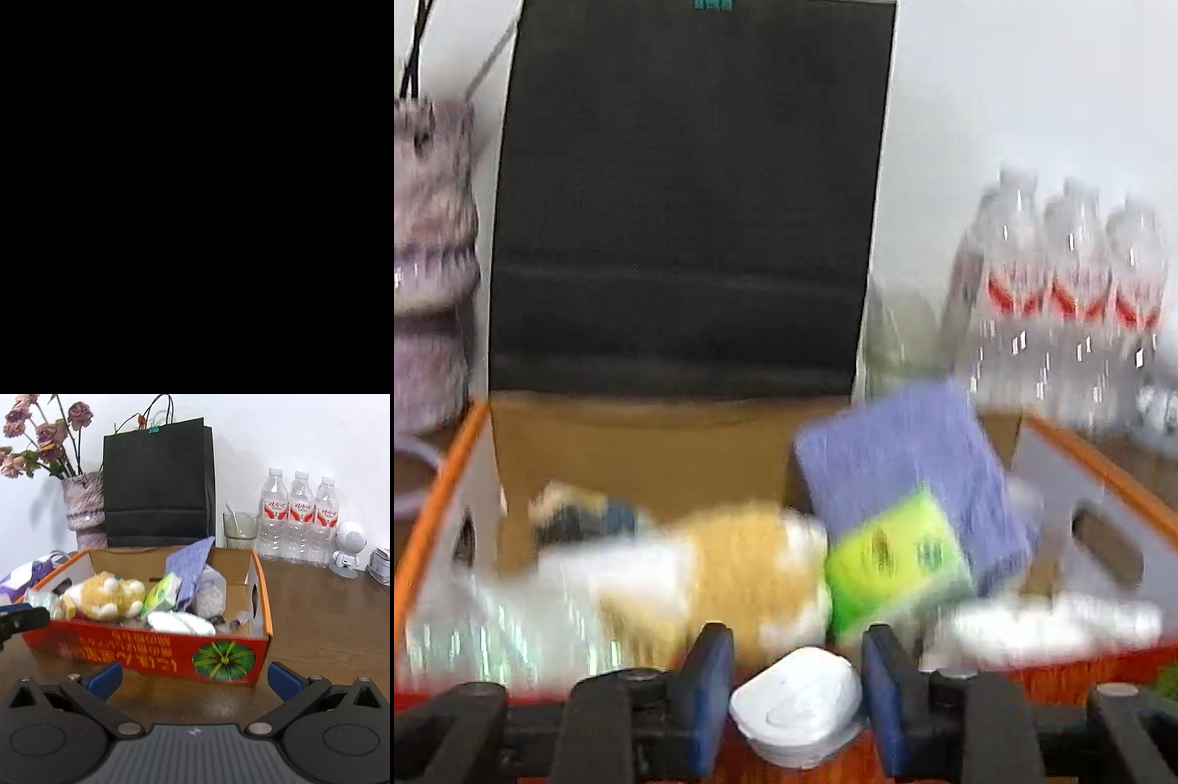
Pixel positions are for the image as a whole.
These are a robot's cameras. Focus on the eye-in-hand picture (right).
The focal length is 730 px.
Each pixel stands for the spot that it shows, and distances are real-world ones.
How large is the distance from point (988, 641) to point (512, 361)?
359mm

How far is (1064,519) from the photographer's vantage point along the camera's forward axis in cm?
39.3

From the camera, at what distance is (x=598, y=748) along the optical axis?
77mm

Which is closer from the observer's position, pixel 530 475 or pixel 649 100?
pixel 530 475

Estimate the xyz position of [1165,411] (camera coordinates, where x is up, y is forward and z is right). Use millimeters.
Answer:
(-12, 628, 357)

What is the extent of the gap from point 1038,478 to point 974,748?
0.369m

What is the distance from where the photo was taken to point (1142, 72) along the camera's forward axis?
1.875 feet

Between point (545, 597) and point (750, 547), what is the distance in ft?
0.255

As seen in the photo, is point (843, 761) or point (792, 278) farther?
point (792, 278)

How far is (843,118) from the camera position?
17.80 inches

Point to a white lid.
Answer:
(797,701)

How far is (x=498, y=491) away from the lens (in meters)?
0.381

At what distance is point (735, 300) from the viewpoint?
485 millimetres

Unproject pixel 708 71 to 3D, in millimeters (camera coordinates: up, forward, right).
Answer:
(210, 444, -51)

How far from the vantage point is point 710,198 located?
46.5 centimetres

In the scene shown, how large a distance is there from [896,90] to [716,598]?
1.518 ft

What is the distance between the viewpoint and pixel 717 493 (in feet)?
1.365

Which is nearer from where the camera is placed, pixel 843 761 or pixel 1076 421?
pixel 843 761
